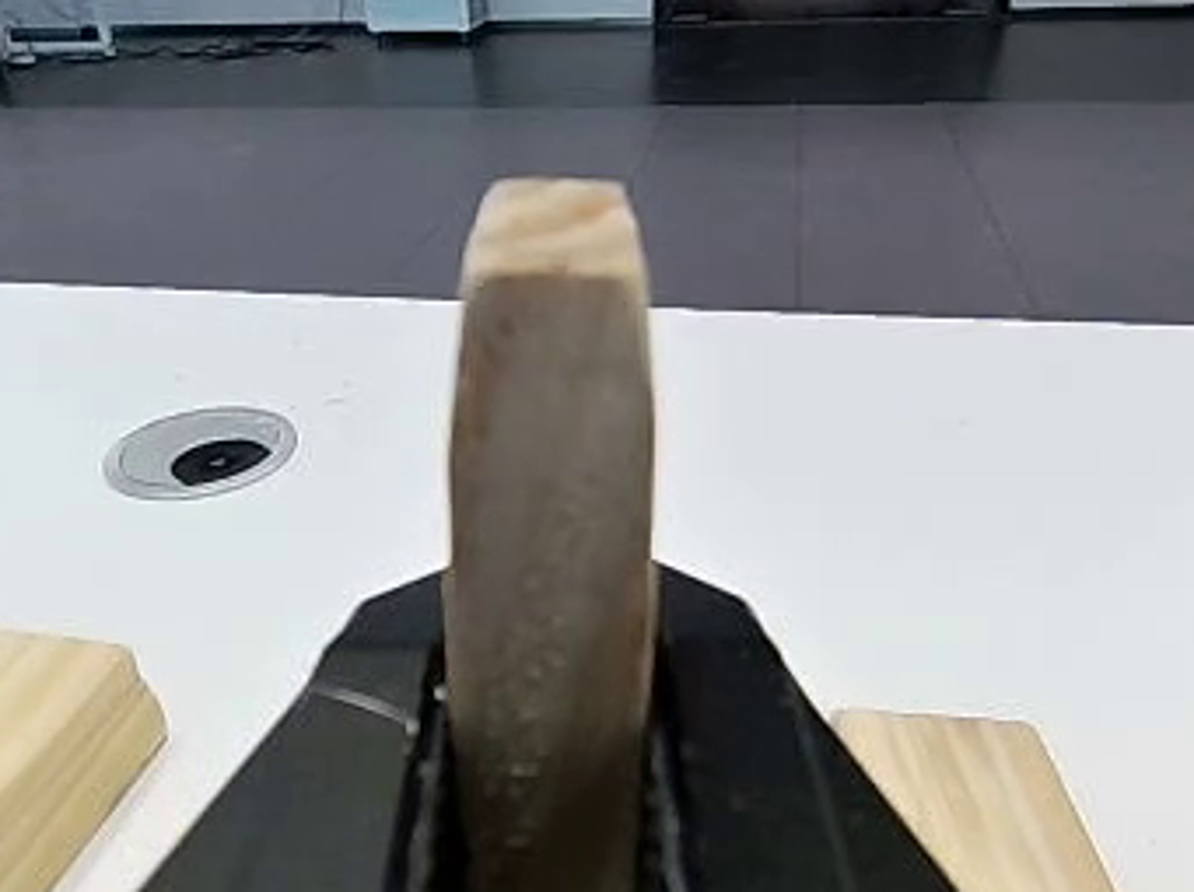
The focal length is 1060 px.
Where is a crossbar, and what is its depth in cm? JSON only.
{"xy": [551, 362], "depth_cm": 6.3}
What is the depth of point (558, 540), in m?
0.065
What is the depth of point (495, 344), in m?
0.063
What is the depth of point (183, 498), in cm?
30.9
